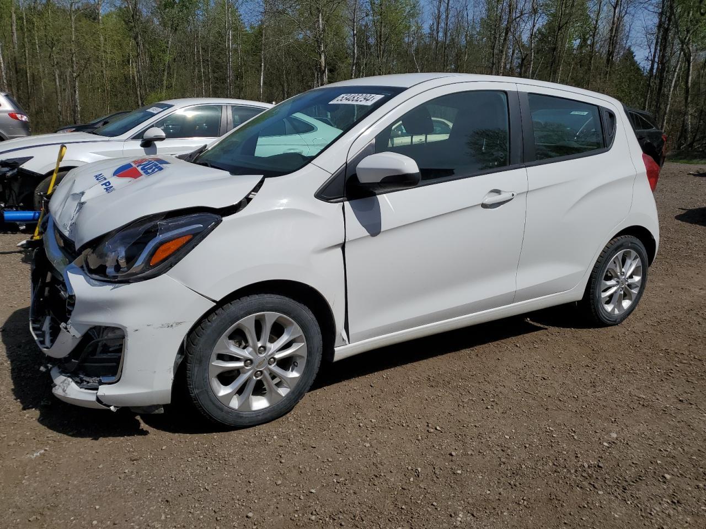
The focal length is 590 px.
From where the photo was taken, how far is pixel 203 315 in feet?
8.99

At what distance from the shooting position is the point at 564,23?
90.0ft

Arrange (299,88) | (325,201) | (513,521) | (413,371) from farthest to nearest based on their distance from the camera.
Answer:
(299,88) → (413,371) → (325,201) → (513,521)

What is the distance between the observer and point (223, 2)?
107 feet

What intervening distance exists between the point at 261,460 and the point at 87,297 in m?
1.10

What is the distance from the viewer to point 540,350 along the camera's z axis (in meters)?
4.23

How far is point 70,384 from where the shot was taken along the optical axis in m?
2.74

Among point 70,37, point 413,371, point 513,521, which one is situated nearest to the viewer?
point 513,521

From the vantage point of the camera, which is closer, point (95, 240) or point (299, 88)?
point (95, 240)

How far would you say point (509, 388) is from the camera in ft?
12.0

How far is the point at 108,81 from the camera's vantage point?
35.1 m

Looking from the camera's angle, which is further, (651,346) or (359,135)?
(651,346)

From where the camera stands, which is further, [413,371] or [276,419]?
[413,371]

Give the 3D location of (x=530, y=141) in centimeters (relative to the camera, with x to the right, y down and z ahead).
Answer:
(116, -80, 382)

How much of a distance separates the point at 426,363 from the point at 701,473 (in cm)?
166

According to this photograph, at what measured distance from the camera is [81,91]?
32.2 m

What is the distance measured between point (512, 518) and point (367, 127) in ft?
6.79

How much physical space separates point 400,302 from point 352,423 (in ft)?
2.38

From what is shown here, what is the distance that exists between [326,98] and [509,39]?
101 ft

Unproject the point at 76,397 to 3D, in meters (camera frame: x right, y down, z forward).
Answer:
(-1.27, 0.61, 2.69)

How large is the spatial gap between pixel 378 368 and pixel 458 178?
134cm

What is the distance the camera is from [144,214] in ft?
9.16

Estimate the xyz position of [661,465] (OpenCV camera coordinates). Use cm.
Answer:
(151, 99, 287)
